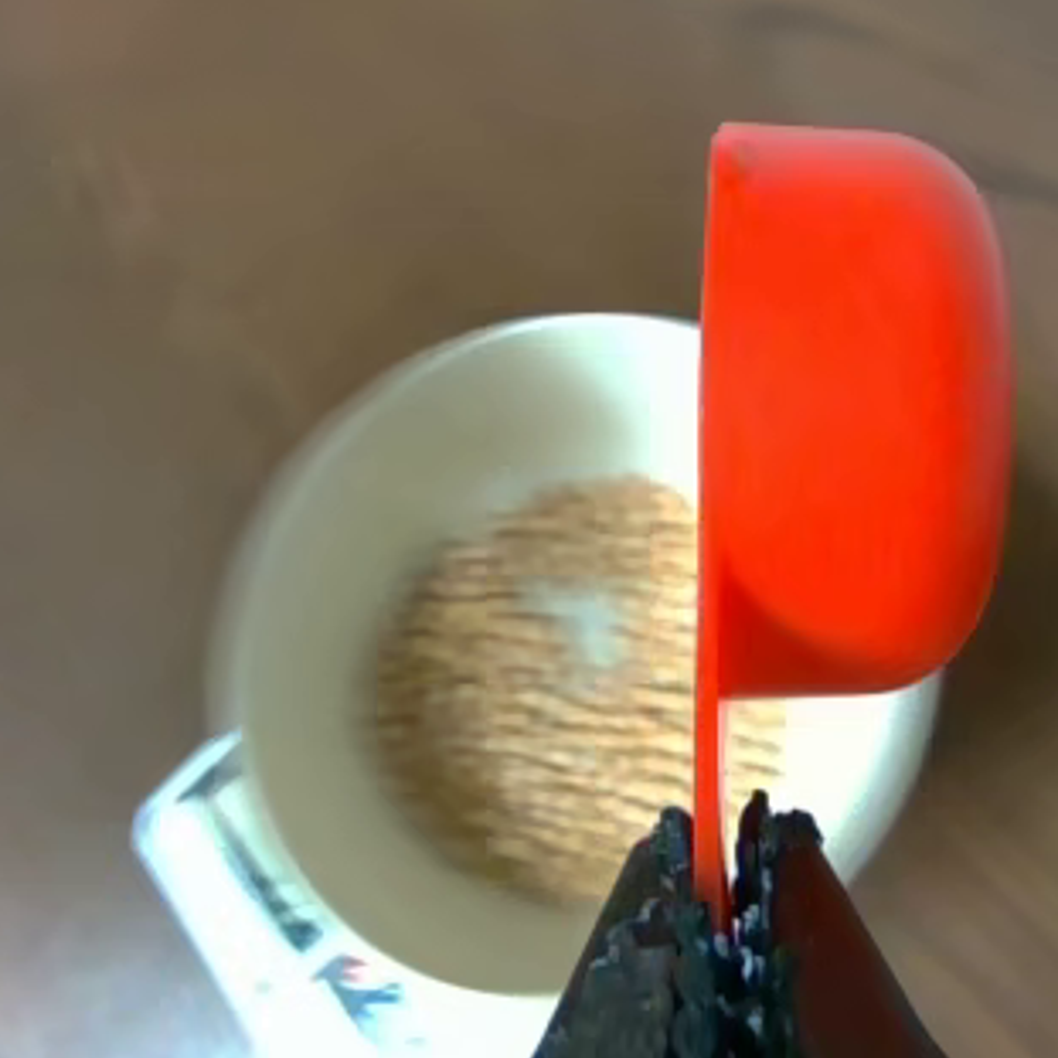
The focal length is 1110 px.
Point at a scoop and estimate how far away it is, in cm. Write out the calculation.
Position in the image: (858, 403)
Opposite edges: (701, 523), (1001, 528)
Apparent span = √((1001 - 701)² + (528 - 523)²) = 300 px
Real span ≈ 2.9 cm
Distance = focal length · real span / apparent span = 1110 · 2.9 / 300 = 10.7 cm
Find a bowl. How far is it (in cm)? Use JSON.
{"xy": [549, 399], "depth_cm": 31.6}
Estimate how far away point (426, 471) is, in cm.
31.3
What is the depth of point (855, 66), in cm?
43.4
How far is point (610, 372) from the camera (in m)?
0.308
